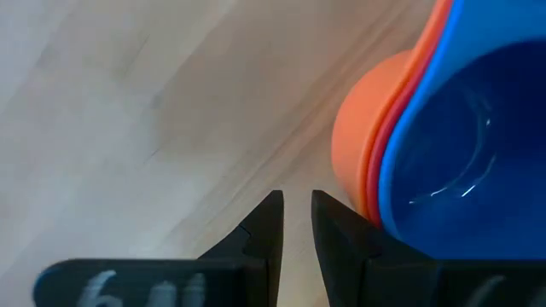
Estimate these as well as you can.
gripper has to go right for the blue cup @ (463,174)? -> yes
